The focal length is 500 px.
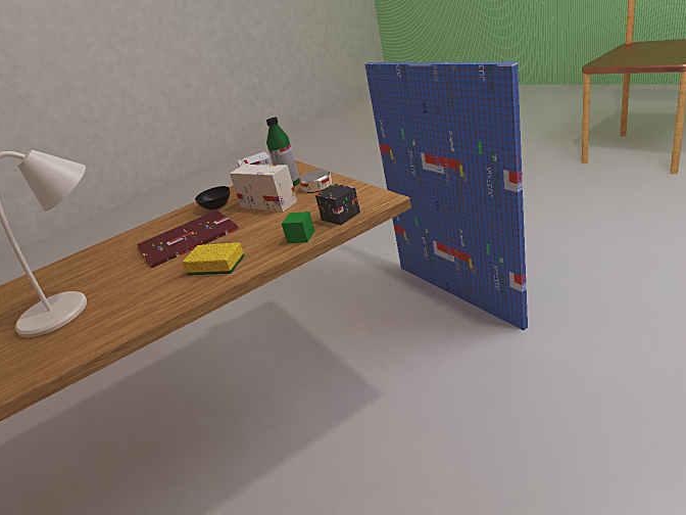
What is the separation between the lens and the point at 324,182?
4.339 ft

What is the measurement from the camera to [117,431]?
5.159 ft

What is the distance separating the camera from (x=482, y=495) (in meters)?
1.174

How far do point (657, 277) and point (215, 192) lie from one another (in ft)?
4.716

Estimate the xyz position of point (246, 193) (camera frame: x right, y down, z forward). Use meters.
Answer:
(-0.257, -0.169, 1.308)

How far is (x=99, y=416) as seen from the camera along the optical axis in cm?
165.2

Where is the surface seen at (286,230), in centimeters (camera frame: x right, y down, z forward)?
(-12.6, -6.0, 109.1)

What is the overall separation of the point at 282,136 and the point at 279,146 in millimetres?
28

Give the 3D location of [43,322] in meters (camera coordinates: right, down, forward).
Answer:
(-0.619, 0.133, 0.992)

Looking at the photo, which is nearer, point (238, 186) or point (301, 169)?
point (238, 186)

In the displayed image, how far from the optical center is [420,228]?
6.007 feet

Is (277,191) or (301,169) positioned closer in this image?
(277,191)

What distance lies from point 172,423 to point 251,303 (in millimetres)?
630

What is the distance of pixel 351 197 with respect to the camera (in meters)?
1.134

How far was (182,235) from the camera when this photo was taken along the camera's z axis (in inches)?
49.15

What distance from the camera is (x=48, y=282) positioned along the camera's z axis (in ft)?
3.937

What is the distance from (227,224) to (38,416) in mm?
1127

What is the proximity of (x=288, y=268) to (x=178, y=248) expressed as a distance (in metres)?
0.313

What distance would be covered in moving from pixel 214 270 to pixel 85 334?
28.2 cm

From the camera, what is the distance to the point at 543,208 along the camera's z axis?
7.372 ft
